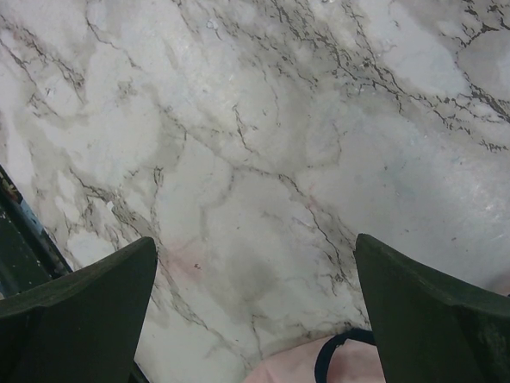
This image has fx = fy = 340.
Question: Could you work out how far sideways the hand has to go to line up with the pink garment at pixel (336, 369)?
Answer: 4.7 centimeters right, roughly.

